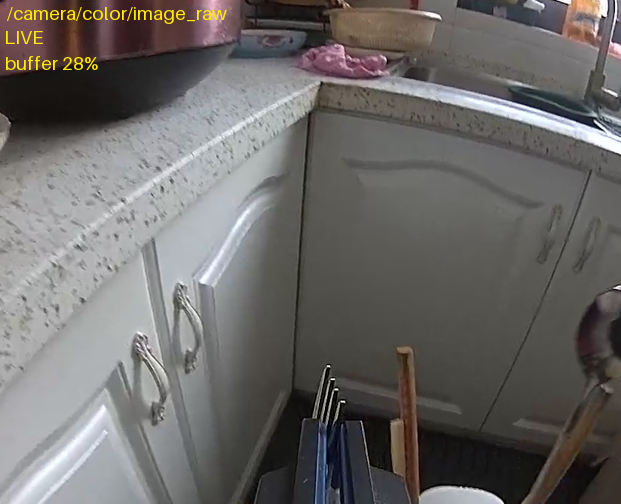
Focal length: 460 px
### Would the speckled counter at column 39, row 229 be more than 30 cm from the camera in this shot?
No

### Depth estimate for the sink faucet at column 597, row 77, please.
87.9 cm

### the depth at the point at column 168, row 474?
43.4 cm

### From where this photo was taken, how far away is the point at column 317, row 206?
79.0 cm

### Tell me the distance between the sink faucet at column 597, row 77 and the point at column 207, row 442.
111.2 cm

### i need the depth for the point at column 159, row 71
40.0 cm

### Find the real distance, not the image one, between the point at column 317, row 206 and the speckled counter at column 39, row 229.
58.2 cm

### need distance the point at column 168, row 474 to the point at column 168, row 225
27.2 cm

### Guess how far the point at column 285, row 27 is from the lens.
100.7 cm

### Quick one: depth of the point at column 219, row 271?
49.6 cm

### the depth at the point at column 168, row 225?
36.3 cm

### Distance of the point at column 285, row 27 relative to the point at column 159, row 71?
71.4 cm

